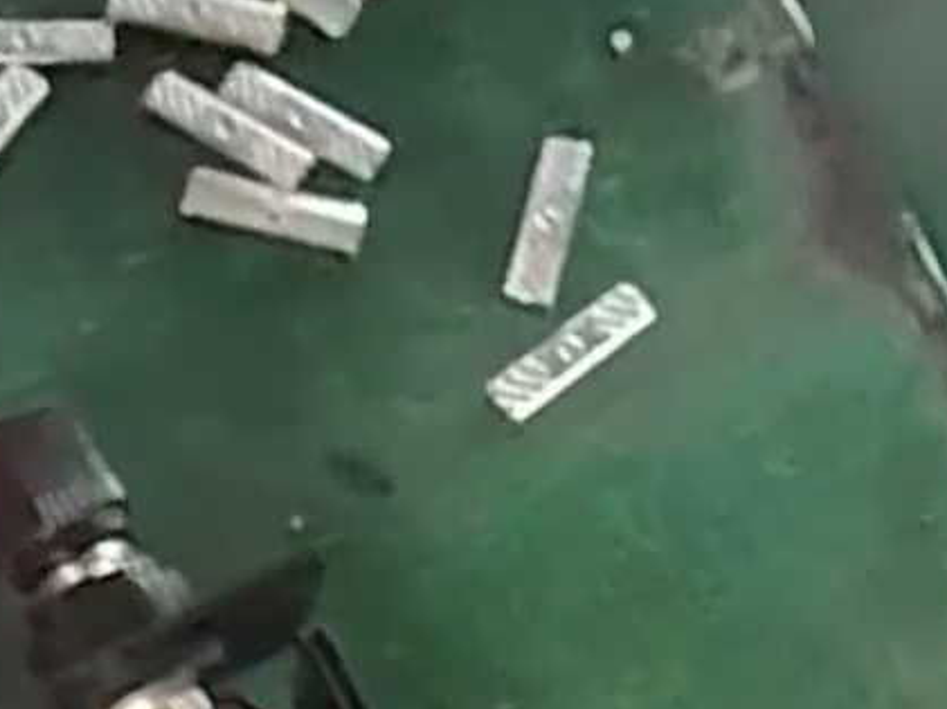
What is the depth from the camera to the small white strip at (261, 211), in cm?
29.6
